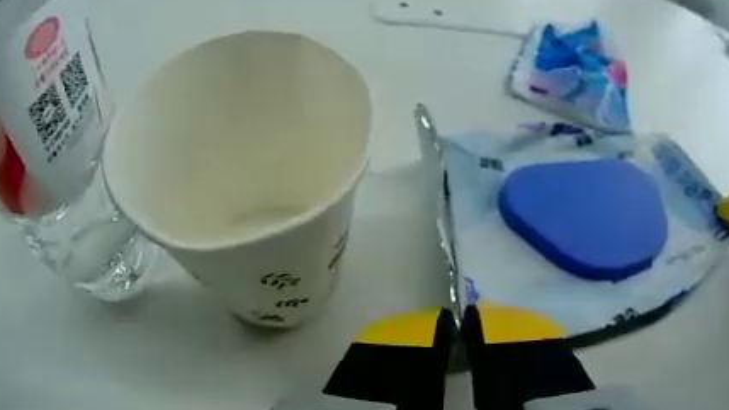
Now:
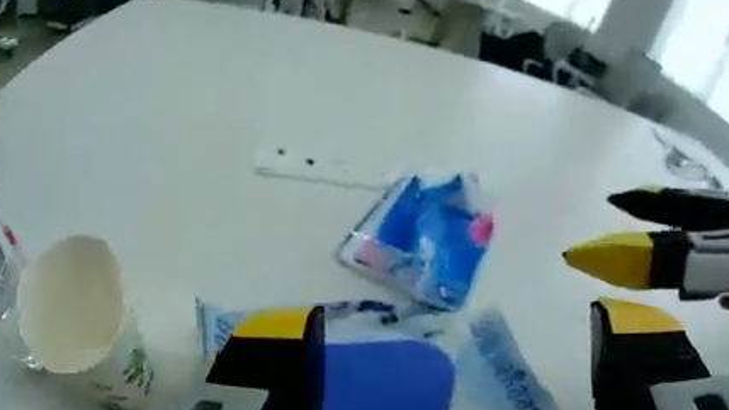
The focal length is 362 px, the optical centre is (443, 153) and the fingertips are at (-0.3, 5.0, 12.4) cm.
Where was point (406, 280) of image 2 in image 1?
[584, 107]
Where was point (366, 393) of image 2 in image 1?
[592, 216]
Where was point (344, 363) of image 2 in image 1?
[560, 185]
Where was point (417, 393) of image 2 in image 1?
[637, 210]
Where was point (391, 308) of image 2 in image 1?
[582, 131]
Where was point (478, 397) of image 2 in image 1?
[679, 215]
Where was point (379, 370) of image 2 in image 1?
[595, 191]
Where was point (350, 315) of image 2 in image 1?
[546, 140]
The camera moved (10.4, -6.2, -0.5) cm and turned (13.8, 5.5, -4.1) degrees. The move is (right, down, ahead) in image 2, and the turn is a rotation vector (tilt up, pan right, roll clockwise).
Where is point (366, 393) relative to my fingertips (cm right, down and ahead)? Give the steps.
Match in image 1: (592, 216)
Lens distortion: too large to triangulate
Depth ≈ 17.2 cm
Right of the camera ≈ -4.5 cm
Down from the camera ≈ 13.9 cm
From the fingertips = (right, down, depth) − fingertips = (-4.5, 13.9, 17.2) − (-0.3, 5.0, 12.4) = (-4.2, 8.9, 4.8) cm
Is that point where the fingertips would close? no
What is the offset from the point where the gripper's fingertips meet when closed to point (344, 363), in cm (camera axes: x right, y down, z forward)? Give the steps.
Match in image 1: (560, 185)
Lens distortion: too large to triangulate
Depth ≈ 18.5 cm
Right of the camera ≈ -6.0 cm
Down from the camera ≈ 12.6 cm
From the fingertips = (right, down, depth) − fingertips = (-6.0, 12.6, 18.5) − (-0.3, 5.0, 12.4) = (-5.7, 7.6, 6.1) cm
Is that point where the fingertips would close? no
